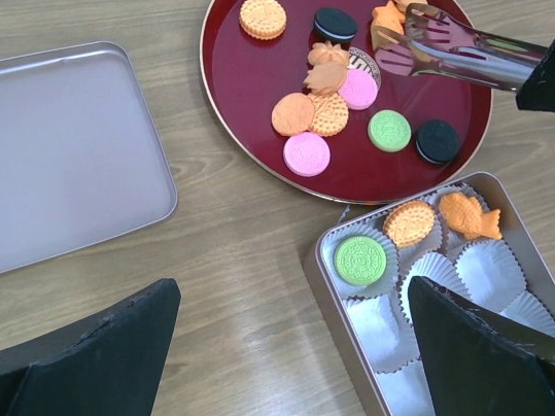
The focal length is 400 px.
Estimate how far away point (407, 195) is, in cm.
38.8
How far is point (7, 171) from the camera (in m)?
0.334
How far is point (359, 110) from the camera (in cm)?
40.6
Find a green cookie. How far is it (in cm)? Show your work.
Pixel: (360, 260)
Edge pixels: (335, 261), (385, 261)
Span in the image = 385 - 335 = 50 px
Real span ≈ 4.4 cm
Distance from the camera = focal length × real span / span in the image = 400 × 4.4 / 50 = 35.2 cm
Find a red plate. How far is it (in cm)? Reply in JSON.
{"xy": [248, 72], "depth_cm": 39.4}
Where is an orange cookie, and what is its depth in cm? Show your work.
Pixel: (263, 15)
Edge pixels: (240, 18), (285, 18)
Span in the image = 285 - 240 = 45 px
Real span ≈ 4.6 cm
Distance from the camera = focal length × real span / span in the image = 400 × 4.6 / 45 = 40.9 cm
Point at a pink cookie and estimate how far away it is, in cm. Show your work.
Pixel: (306, 149)
Edge pixels: (284, 154), (330, 154)
Span in the image = 330 - 284 = 46 px
Real span ≈ 4.3 cm
Distance from the camera = focal length × real span / span in the image = 400 × 4.3 / 46 = 37.4 cm
